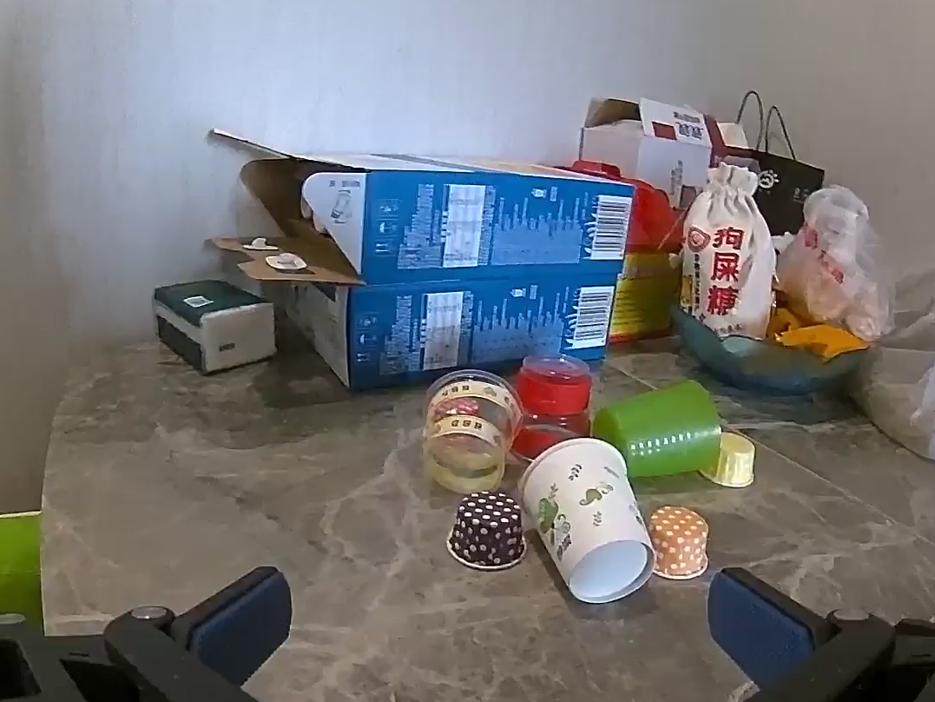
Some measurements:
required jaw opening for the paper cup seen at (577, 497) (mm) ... 59
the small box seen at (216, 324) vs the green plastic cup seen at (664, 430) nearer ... green plastic cup
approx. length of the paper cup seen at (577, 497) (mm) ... 100
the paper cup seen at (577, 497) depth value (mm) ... 368
